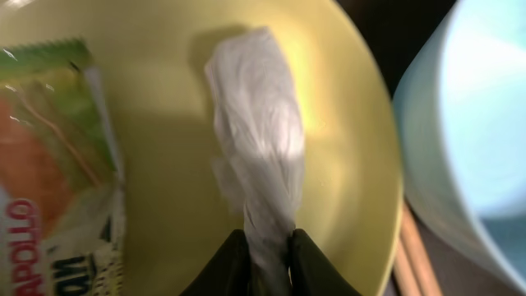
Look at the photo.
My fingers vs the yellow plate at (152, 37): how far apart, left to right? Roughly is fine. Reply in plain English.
5 centimetres left to line up with the yellow plate at (152, 37).
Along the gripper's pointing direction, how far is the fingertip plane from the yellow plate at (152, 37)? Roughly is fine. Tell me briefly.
Still 5 centimetres.
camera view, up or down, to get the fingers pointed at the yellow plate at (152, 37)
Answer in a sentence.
Head up to aim at the yellow plate at (152, 37).
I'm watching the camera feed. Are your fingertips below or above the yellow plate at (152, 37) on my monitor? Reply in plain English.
In the camera image, the fingertips are below the yellow plate at (152, 37).
